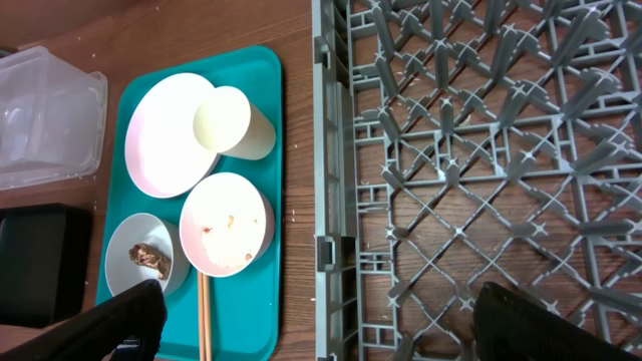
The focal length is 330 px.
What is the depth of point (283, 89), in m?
0.434
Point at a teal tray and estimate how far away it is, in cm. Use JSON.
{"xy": [246, 69], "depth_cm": 46.3}
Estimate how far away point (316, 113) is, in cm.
29.6
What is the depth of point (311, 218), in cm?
38.9
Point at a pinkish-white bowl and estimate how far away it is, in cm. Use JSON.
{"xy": [168, 160], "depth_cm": 48.2}
